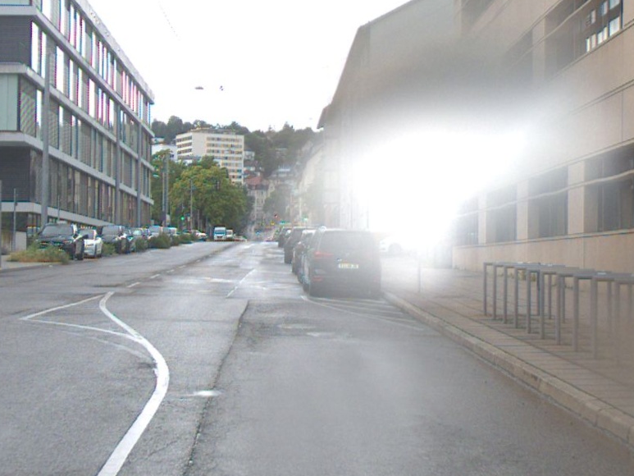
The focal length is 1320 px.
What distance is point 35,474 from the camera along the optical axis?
8377mm

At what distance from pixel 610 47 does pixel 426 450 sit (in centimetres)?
2217

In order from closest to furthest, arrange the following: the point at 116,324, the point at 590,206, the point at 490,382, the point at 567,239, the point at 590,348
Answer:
the point at 490,382 < the point at 590,348 < the point at 116,324 < the point at 590,206 < the point at 567,239

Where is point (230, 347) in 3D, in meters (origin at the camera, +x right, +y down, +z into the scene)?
(-1.14, 1.37, 17.43)

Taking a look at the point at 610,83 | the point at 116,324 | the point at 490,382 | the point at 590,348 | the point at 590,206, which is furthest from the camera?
the point at 590,206

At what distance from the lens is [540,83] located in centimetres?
3815

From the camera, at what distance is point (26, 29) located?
251ft

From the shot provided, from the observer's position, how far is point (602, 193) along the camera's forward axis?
32456mm

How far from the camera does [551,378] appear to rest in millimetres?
13310

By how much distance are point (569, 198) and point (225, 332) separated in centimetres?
1656

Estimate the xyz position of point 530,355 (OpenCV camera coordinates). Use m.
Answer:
(2.50, 1.31, 15.55)

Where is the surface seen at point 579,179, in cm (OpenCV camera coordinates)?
(659, -140, 3329)

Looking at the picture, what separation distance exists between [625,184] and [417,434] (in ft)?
76.6

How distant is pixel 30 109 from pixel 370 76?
64.6 feet

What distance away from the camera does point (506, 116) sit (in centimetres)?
4385

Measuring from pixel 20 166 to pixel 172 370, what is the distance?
211 ft

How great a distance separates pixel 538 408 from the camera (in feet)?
39.1

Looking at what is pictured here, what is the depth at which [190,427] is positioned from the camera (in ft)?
34.1

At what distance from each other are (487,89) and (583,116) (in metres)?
15.8

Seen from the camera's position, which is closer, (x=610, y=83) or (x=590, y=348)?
(x=590, y=348)

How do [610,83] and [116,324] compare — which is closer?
[116,324]

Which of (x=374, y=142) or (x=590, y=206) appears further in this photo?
(x=374, y=142)

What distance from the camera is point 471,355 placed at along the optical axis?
662 inches
